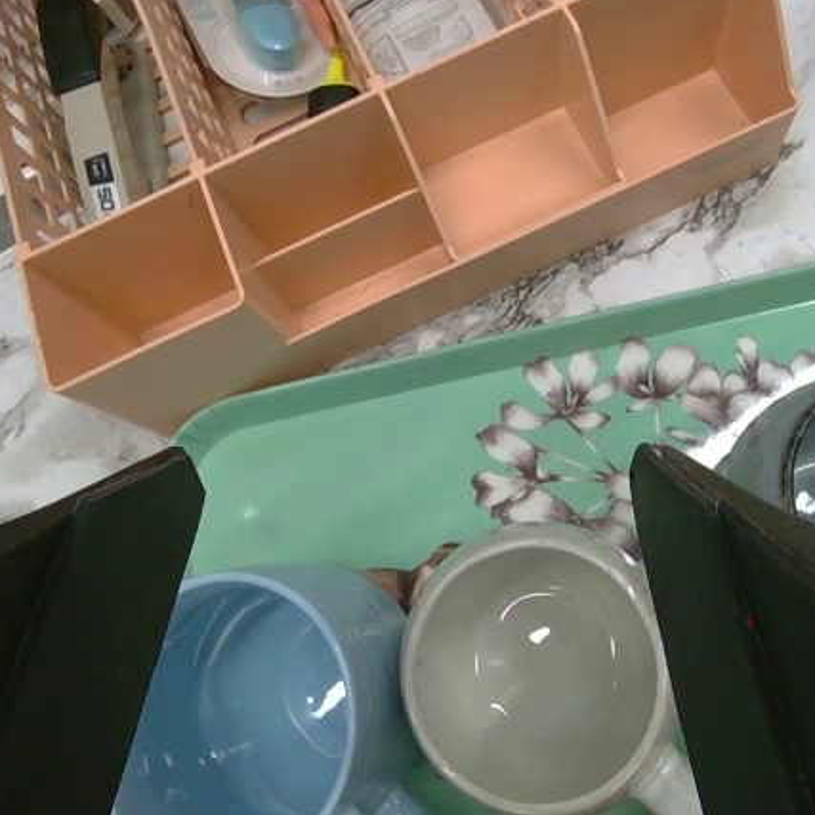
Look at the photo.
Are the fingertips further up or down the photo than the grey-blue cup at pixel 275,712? up
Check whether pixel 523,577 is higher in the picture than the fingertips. no
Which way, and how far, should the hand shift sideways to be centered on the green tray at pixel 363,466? left 31 mm
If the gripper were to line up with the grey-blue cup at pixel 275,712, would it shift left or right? left
